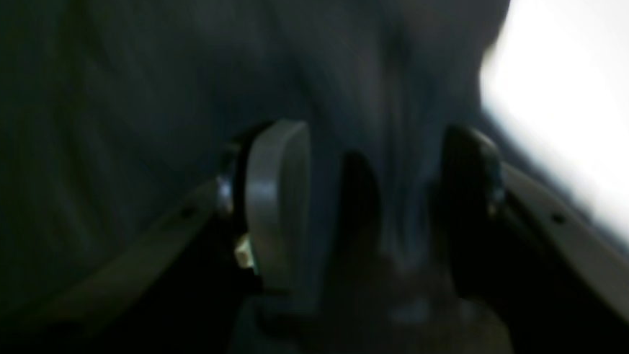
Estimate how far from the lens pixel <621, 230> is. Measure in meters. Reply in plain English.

It's roughly 0.143 m from the lens.

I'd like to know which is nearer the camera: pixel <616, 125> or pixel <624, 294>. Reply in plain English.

Going with pixel <624, 294>.

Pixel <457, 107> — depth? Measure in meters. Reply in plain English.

About 0.139 m from the camera.

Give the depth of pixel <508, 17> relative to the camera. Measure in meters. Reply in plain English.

About 0.136 m.

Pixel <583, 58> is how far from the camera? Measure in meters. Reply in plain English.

I'd say 0.138 m.

